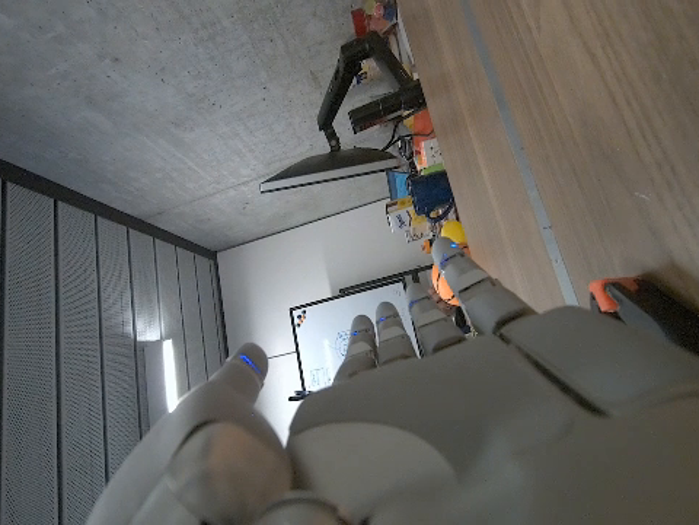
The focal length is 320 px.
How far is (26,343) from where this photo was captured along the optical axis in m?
1.144

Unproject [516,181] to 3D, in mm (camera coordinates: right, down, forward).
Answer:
(147, -65, 303)

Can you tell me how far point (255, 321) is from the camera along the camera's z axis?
7.936 ft

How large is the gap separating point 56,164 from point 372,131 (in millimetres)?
1422

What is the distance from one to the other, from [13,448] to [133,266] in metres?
0.919

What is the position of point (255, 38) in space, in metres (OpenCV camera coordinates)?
(-0.310, -0.666, 1.062)

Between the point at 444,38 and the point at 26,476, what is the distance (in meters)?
1.702

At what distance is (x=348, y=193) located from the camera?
2.225 m

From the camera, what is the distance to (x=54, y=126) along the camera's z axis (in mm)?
1146

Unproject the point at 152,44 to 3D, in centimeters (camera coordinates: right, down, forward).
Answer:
(-61.4, -61.7, 98.4)

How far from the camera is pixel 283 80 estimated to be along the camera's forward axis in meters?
1.241

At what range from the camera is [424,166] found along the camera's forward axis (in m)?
0.848

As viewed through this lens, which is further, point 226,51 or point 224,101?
point 224,101

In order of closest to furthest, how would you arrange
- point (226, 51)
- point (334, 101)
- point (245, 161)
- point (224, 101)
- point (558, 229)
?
point (558, 229) < point (334, 101) < point (226, 51) < point (224, 101) < point (245, 161)

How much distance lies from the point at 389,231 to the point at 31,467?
85.52 inches

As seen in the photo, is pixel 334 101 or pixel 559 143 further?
pixel 334 101

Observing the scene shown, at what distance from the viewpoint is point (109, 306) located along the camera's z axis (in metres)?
1.527

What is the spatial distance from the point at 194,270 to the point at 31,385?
1196 millimetres

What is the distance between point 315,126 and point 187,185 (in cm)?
75.3

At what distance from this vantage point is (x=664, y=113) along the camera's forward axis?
14.8cm

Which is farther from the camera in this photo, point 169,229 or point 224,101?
point 169,229

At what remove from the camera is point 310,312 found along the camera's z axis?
2.068 metres

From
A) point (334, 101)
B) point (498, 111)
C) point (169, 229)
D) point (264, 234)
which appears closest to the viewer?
point (498, 111)
